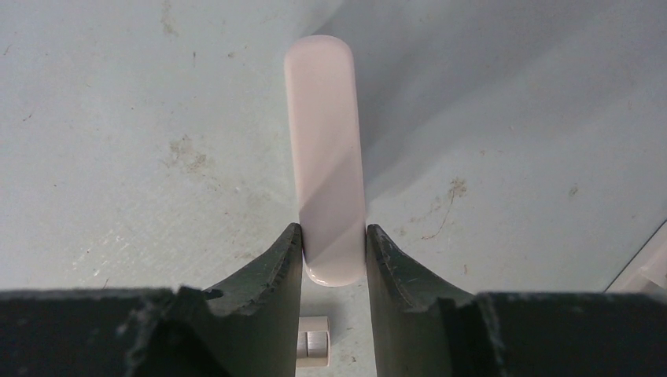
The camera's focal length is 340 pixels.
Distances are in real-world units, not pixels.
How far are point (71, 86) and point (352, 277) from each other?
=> approx 16.1 centimetres
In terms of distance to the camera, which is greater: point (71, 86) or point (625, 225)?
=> I think point (625, 225).
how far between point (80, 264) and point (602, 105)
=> Straight line: 30.6 centimetres.
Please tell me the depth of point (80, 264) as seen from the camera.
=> Roughly 19.5 centimetres.
